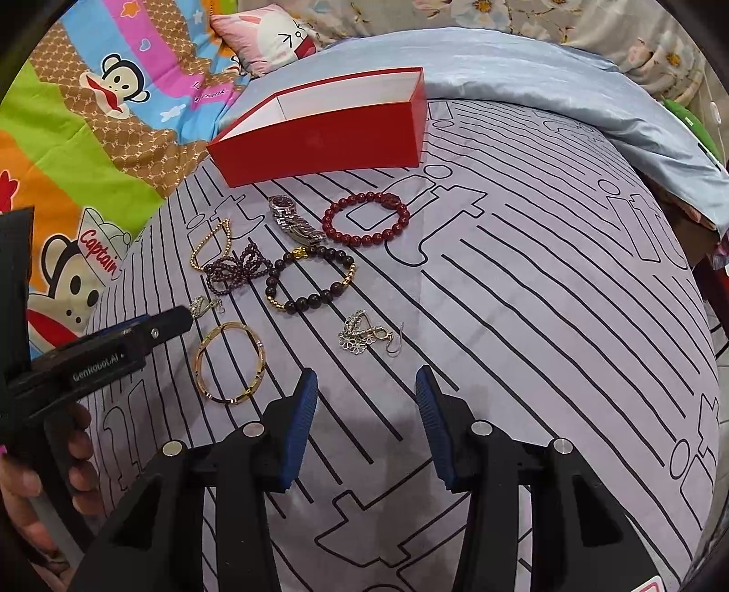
What's nearer the camera in this picture, the spot at column 356, row 502 or the silver earring seen at column 365, row 337? Reply in plain English.
Answer: Looking at the spot at column 356, row 502 and the silver earring seen at column 365, row 337, the camera sits closer to the spot at column 356, row 502.
I'd like the distance from the camera to the grey cloth seen at column 547, row 319. Reply in plain English.
Answer: Along the camera's viewing axis, the grey cloth seen at column 547, row 319 is 13.8cm out.
Of the two, the spot at column 283, row 147 and the spot at column 410, row 402, which one is farther back? Reply in plain English.
Answer: Of the spot at column 283, row 147 and the spot at column 410, row 402, the more remote from the camera is the spot at column 283, row 147.
